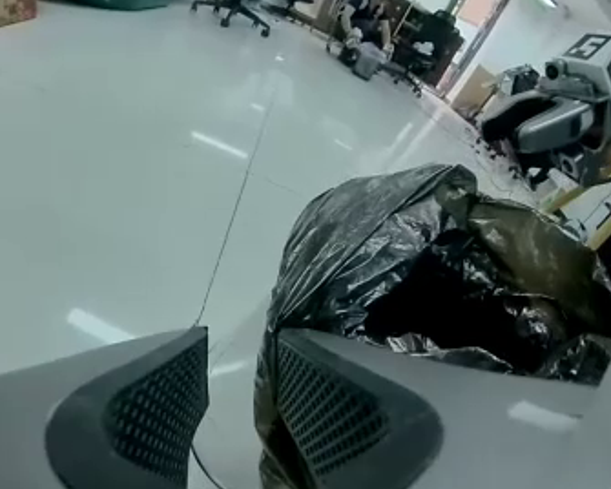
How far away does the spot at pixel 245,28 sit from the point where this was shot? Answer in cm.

179.8 centimetres

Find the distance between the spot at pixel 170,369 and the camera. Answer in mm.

84 millimetres

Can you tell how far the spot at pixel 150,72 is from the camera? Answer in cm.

73.0 centimetres

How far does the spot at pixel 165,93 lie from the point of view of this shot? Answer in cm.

68.5 centimetres

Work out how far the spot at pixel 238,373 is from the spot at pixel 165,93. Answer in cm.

78.7 centimetres

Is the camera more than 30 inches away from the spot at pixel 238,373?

No

